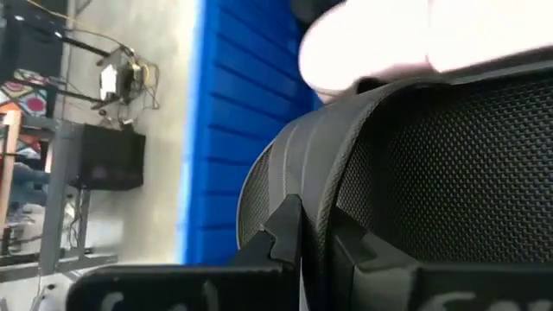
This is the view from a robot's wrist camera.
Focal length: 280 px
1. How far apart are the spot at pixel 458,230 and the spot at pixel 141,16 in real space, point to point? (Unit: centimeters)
The distance is about 339.9cm.
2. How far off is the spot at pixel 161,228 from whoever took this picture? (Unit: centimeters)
Maybe 219.8cm.
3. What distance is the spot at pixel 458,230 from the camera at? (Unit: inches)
Somewhere near 4.5in.
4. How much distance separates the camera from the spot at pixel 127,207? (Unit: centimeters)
About 257.1cm.
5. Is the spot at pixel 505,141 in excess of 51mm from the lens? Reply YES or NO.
YES
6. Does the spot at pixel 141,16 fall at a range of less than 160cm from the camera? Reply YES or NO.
NO
